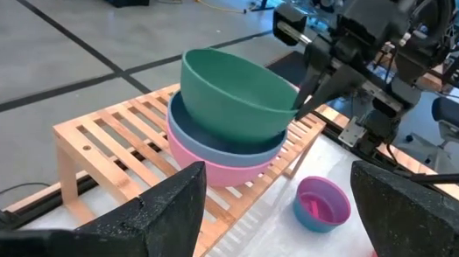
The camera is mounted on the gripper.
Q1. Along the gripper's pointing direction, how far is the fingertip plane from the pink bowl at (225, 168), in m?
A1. roughly 0.19 meters

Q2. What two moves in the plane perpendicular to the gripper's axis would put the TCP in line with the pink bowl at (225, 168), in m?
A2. 0.04 meters to the left / 0.10 meters down

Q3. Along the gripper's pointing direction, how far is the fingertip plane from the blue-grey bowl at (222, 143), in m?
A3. roughly 0.20 meters

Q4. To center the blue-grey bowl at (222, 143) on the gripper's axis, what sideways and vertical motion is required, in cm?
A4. 5 centimeters to the left / 7 centimeters down

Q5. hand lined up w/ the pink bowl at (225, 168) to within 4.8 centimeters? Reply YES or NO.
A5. NO

